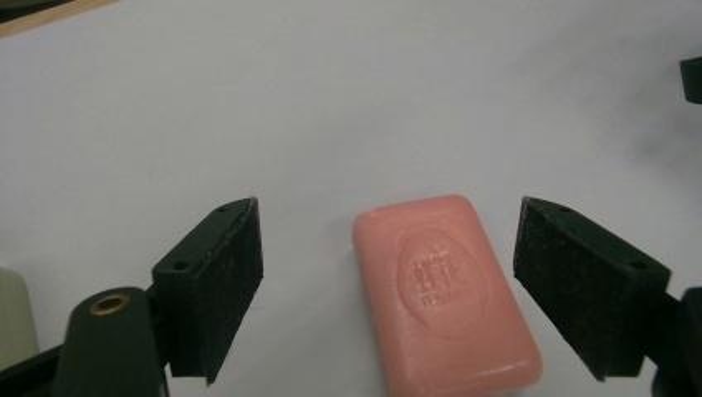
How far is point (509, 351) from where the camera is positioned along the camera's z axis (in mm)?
118

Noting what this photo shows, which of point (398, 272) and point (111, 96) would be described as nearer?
point (398, 272)

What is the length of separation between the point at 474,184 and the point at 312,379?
12.1cm

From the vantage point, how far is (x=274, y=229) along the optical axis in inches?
6.87

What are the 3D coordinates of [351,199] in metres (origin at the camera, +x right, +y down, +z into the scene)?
(0.001, 0.001, 0.183)

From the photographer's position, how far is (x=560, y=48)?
9.88 inches

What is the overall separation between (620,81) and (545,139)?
8.0cm

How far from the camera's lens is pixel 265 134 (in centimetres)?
20.9

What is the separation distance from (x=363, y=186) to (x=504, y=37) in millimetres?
169

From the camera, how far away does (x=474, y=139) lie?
0.20 meters

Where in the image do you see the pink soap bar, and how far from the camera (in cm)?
(446,291), 12.9 cm

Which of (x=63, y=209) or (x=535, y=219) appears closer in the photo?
(x=535, y=219)

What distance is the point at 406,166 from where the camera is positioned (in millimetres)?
194

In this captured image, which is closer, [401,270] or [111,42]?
[401,270]

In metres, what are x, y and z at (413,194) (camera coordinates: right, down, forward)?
(0.033, -0.002, 0.184)

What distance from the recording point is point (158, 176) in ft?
0.64

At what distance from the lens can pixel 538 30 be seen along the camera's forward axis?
0.863 ft

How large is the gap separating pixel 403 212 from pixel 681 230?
0.455ft
